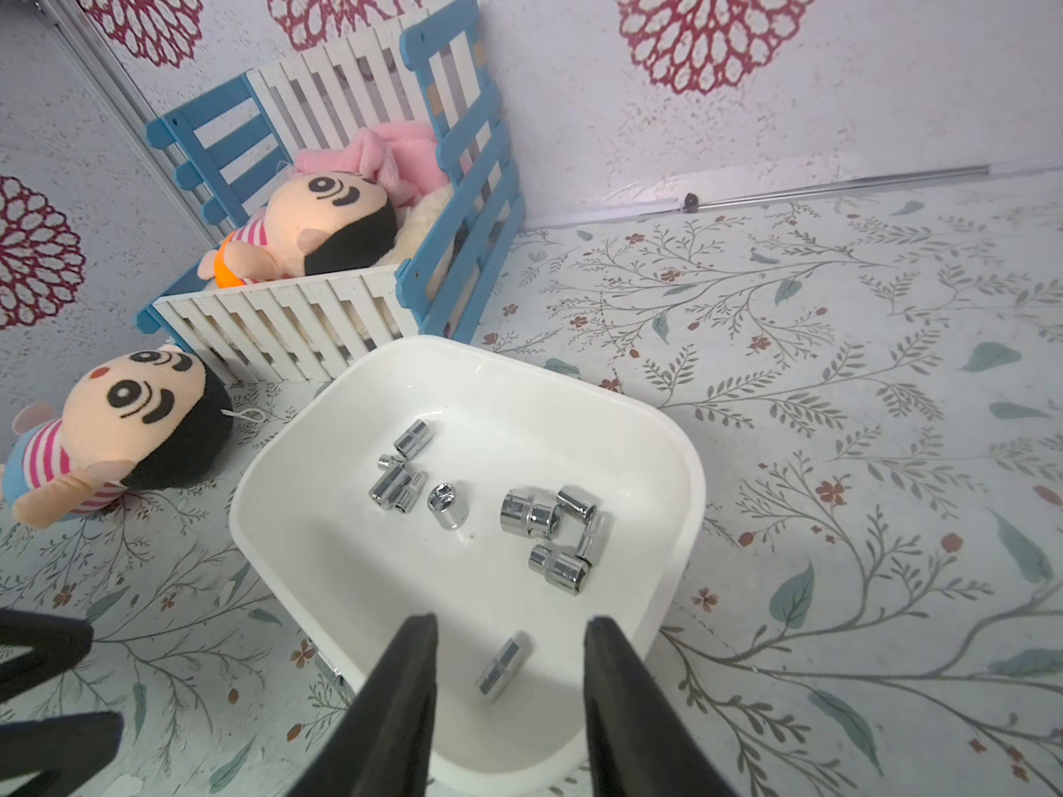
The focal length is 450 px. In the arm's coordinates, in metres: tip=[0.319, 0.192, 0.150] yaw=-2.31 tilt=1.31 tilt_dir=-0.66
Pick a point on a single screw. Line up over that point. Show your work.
Single screw: pixel (501, 666)
Going straight down, the gripper lands at: (572, 737)
Gap right in the image ≈ -0.043 m
Gap up in the image ≈ 0.043 m
Image right, in the arm's axes = (cos(yaw), sin(yaw)) = (cos(-2.31), sin(-2.31)) = (-0.674, -0.739)
Image up, in the arm's axes = (-sin(yaw), cos(yaw)) = (0.739, -0.674)
Move = gap right × image right + gap up × image up = -0.043 × (-0.674, -0.739) + 0.043 × (0.739, -0.674) = (0.061, 0.003) m
Target = tip + move = (0.319, 0.192) + (0.061, 0.003) = (0.380, 0.195) m
Length of the move = √(0.061² + 0.003²) = 0.061 m
Already lined up (within 0.02 m)? 0.061 ≥ 0.02, so no
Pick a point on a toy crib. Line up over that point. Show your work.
Toy crib: pixel (324, 311)
Going straight down, the gripper lands at: (572, 737)
Gap right in the image ≈ -0.178 m
Gap up in the image ≈ 0.278 m
Image right, in the arm's axes = (cos(yaw), sin(yaw)) = (cos(-2.31), sin(-2.31)) = (-0.674, -0.739)
Image up, in the arm's axes = (-sin(yaw), cos(yaw)) = (0.739, -0.674)
Move = gap right × image right + gap up × image up = -0.178 × (-0.674, -0.739) + 0.278 × (0.739, -0.674) = (0.325, -0.056) m
Target = tip + move = (0.319, 0.192) + (0.325, -0.056) = (0.644, 0.136) m
Length of the move = √(0.325² + (-0.056)²) = 0.330 m
Already lined up (within 0.02 m)? 0.330 ≥ 0.02, so no
